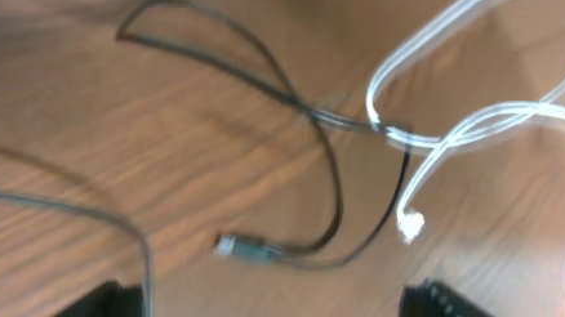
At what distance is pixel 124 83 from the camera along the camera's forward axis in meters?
0.326

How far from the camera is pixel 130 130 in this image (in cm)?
32.0

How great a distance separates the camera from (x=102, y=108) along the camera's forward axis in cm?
31.2

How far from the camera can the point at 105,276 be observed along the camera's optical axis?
0.284 metres

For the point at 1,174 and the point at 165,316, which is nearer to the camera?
the point at 1,174

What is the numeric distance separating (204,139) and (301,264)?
142 millimetres

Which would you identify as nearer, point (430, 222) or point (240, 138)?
point (240, 138)

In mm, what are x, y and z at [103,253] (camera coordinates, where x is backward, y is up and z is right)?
(-287, -66, -124)

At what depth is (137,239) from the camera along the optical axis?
303mm

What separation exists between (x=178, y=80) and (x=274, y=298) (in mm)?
202

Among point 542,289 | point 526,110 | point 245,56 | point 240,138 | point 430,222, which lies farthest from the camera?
point 526,110

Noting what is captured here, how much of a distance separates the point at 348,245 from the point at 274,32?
230 mm

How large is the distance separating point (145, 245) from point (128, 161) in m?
0.064

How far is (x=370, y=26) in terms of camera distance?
1.746 feet

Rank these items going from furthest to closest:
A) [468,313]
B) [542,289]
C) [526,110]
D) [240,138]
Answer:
[526,110]
[542,289]
[240,138]
[468,313]

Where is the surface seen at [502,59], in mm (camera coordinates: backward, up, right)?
(-729, 171, 381)

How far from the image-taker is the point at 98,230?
28.9 centimetres

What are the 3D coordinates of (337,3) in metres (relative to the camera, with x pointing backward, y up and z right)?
(-0.506, 0.187, 0.066)

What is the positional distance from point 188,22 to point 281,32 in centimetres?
10.6

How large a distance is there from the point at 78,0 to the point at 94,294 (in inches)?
12.06

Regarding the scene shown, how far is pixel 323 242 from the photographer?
1.315 ft

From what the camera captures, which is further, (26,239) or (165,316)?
(165,316)

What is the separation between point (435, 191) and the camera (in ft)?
1.722
